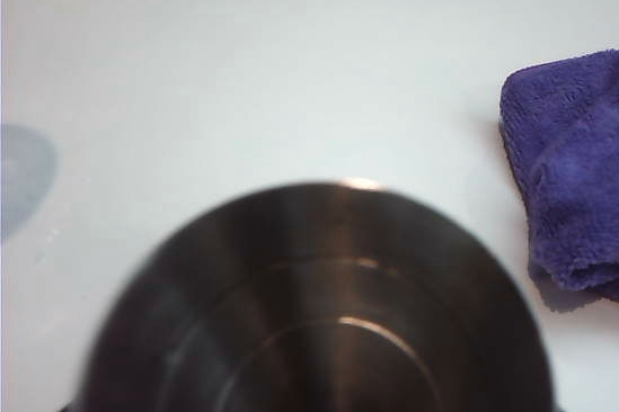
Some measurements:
how much left or right till im lined up with the purple cloth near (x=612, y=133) About 102mm right.
What's the distance from my viewpoint to the purple cloth? I'd estimate 201mm.
